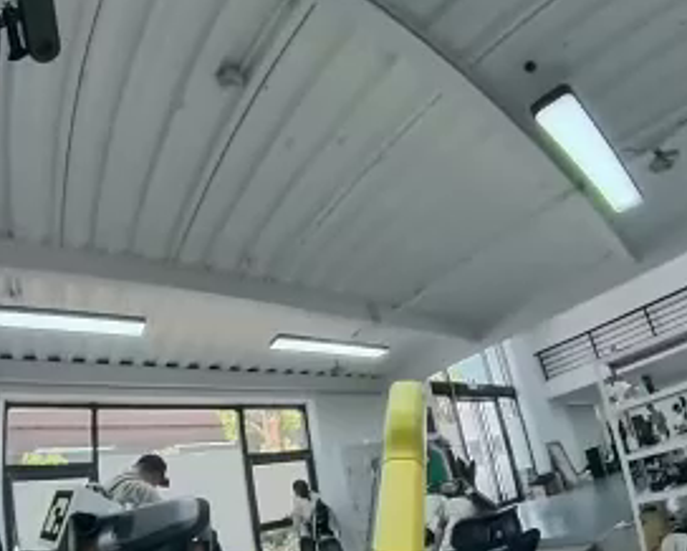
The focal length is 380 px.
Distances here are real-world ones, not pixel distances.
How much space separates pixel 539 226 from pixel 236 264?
2.291 metres

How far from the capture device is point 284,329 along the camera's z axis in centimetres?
379.0

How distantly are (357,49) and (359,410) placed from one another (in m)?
4.571

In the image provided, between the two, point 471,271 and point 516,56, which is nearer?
point 516,56

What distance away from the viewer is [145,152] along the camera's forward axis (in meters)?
1.856

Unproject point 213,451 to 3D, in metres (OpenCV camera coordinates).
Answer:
(-1.580, 1.958, 4.053)

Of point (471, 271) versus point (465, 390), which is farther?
point (465, 390)

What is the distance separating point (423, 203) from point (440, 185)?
0.171 m

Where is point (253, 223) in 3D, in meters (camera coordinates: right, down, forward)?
(-0.550, -0.327, 2.434)

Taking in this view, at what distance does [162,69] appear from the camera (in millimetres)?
1544

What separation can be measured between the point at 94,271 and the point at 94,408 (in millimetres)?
2250

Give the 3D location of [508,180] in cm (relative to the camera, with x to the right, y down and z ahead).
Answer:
(104.1, -65.3, 239.8)

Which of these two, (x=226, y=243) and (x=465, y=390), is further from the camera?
(x=465, y=390)

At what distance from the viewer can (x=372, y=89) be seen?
1.793m

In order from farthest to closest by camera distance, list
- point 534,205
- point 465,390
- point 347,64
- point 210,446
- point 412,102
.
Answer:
point 465,390, point 210,446, point 534,205, point 412,102, point 347,64

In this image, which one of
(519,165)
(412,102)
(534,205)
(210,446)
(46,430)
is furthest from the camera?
(210,446)

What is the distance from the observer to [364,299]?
3.487 m

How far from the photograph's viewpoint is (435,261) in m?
3.118

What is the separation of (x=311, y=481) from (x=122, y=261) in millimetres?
3557

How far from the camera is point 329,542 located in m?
3.390

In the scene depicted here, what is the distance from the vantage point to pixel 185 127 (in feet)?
5.902

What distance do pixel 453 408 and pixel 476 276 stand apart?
3186mm

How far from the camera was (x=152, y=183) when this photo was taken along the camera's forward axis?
6.629 feet
